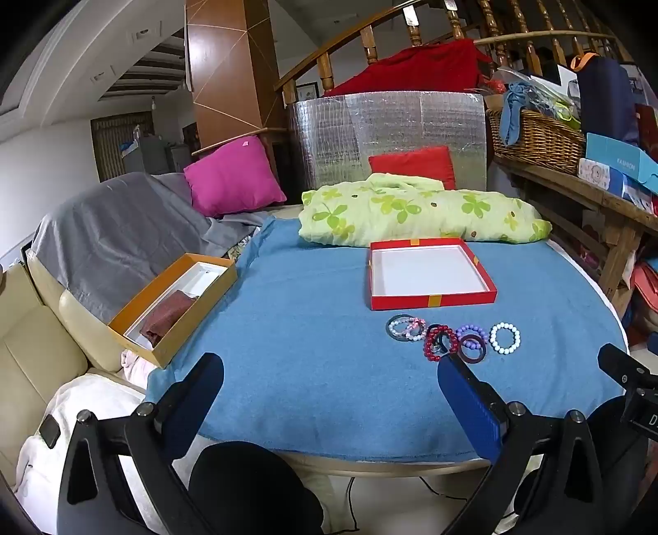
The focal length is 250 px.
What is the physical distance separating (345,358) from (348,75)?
4.54 m

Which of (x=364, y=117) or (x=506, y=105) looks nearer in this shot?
(x=506, y=105)

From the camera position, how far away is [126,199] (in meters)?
0.64

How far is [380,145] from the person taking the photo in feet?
3.70

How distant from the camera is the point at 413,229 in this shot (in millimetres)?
687

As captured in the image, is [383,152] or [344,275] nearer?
[344,275]

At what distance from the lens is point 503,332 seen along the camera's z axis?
37.2 centimetres

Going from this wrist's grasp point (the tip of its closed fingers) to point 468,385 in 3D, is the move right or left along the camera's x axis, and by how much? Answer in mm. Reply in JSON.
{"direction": "right", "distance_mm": 53}

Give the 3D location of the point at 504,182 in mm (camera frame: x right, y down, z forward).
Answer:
(957, -545, 1052)

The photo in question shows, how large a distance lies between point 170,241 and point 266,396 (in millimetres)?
653

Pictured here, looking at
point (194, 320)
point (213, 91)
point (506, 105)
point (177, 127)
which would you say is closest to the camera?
point (194, 320)

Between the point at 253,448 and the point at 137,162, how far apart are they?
4762mm

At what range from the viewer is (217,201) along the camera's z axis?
0.90 metres

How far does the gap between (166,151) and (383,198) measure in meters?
4.74

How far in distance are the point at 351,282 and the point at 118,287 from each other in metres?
0.64

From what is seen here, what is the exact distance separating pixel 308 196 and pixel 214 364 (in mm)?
903

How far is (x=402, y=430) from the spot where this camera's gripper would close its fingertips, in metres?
0.27

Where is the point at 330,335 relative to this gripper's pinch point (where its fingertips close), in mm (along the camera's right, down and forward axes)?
(3, 62, 327)

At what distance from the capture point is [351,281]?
595 millimetres

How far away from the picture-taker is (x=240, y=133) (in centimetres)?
100.3

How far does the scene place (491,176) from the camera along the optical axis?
1.06m

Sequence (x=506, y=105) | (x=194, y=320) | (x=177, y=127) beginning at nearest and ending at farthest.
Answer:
(x=194, y=320), (x=506, y=105), (x=177, y=127)

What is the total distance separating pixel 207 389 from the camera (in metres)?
0.09

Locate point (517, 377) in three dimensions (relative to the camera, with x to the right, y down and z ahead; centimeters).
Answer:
(30.2, 15.2, 29.9)

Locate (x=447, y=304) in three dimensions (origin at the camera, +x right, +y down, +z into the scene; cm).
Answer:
(23.2, 4.2, 45.6)

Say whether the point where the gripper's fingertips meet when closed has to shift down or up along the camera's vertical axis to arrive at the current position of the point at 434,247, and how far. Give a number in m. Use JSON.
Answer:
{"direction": "up", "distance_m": 0.133}
